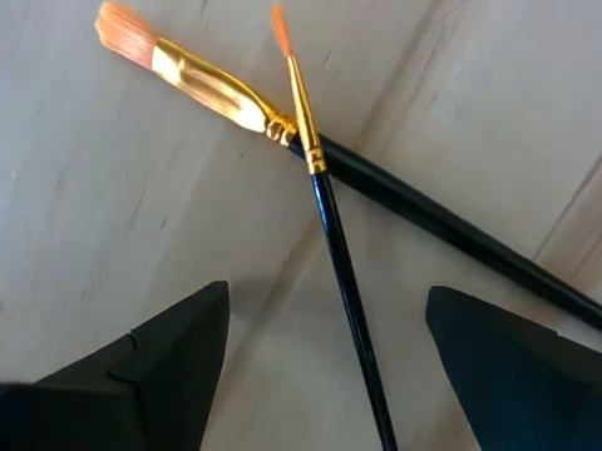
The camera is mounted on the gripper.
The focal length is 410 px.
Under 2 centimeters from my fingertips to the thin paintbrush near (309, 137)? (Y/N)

N.

